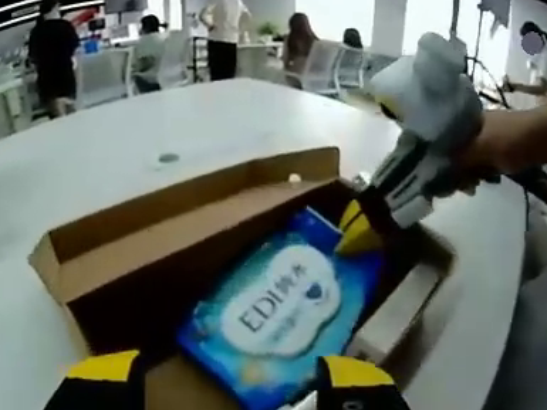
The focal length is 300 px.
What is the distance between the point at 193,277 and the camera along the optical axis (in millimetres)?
235

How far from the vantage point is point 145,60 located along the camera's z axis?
7.739 feet

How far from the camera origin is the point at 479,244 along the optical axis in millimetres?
401

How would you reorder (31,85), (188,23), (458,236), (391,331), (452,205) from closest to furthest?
(391,331) < (458,236) < (452,205) < (31,85) < (188,23)

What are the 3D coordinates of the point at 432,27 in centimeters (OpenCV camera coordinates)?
(238.0, -252.7, 332.7)

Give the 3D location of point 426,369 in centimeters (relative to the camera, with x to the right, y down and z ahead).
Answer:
(15.5, 15.4, 23.2)

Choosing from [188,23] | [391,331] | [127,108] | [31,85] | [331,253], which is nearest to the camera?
[391,331]

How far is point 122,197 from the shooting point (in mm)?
423

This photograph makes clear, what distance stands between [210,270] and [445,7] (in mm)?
4741

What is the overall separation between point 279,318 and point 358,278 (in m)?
0.079

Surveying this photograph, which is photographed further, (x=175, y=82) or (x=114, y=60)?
(x=175, y=82)

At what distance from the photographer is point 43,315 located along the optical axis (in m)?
0.230

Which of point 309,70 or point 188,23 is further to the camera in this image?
point 188,23

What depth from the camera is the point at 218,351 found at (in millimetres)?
209

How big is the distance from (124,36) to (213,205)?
3279 mm

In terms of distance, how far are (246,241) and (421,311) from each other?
0.539ft

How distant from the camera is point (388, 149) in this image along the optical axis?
2.212ft

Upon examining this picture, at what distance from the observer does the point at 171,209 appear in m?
0.365

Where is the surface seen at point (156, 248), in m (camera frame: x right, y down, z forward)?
(-0.096, 0.036, 0.233)

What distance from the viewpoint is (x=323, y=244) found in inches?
10.97

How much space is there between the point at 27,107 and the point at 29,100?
2.88 inches

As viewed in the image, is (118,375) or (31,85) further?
(31,85)

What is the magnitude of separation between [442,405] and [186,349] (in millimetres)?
239
